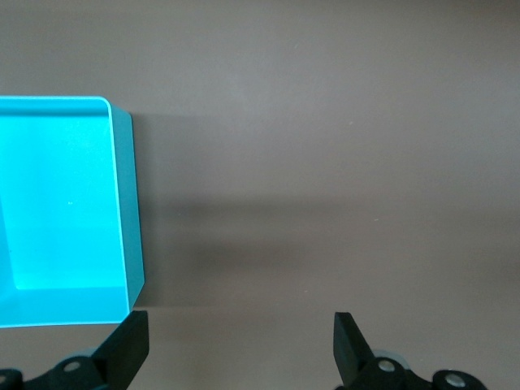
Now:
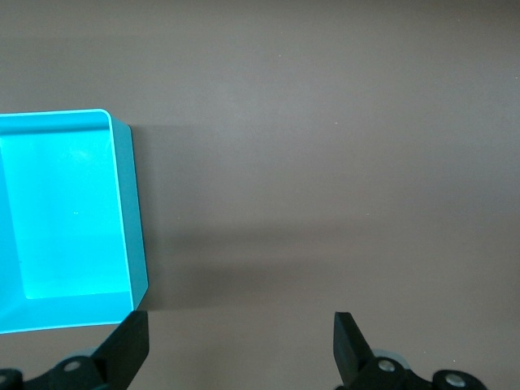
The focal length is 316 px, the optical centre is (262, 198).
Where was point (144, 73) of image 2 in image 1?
[147, 57]
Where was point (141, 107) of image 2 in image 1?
[144, 94]
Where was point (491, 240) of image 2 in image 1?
[498, 250]
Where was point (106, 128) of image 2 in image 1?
[105, 115]
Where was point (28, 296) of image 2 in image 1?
[18, 287]
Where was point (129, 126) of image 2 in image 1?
[130, 114]
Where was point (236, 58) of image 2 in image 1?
[247, 46]
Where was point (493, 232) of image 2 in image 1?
[501, 242]
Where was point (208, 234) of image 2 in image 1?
[209, 231]
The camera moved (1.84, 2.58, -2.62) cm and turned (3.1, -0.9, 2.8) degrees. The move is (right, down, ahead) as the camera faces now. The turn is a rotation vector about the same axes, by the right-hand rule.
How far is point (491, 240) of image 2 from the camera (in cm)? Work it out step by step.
In image 1: (498, 250)
Lens distortion: small
Without the rotation = (498, 250) rotated by (-3.1, 0.9, -2.8) degrees = (511, 256)
Shift in x = 511 - 491 = 20 px
Pixels from centre = 511 - 262 = 249 px
Depth = (focal length * move right - pixels from centre * move ahead) / shift = (316 * 1.84 - 249 * (-2.62)) / 20 = (581.44 - (-652.38)) / 20 = 1233.82 / 20 = 61.7 cm
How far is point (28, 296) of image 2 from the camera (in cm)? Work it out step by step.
In image 1: (18, 287)
Lens distortion: small
Without the rotation = (18, 287) rotated by (-3.1, 0.9, -2.8) degrees = (27, 316)
Shift in y = 316 - 296 = 20 px
Pixels from centre = 316 - 198 = 118 px
Depth = (focal length * move down - pixels from centre * move ahead) / shift = (316 * 2.58 - 118 * (-2.62)) / 20 = (815.28 - (-309.16)) / 20 = 1124.44 / 20 = 56.2 cm
